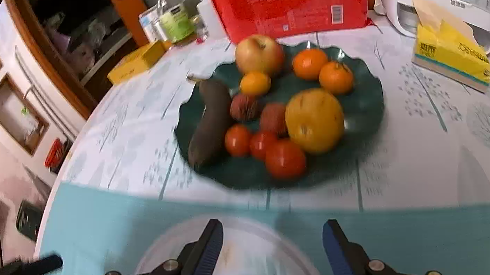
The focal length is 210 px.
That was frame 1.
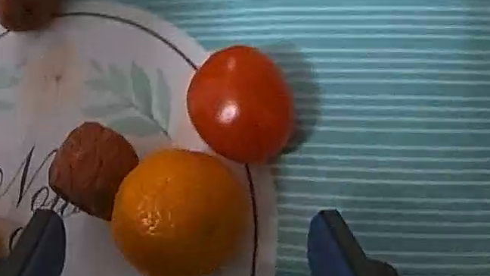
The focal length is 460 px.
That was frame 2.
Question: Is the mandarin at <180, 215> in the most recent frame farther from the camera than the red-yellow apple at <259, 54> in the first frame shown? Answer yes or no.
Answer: no

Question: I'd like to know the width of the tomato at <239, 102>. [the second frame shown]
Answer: 3.6cm

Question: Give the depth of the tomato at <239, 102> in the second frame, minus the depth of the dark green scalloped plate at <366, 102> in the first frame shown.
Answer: -6.9cm

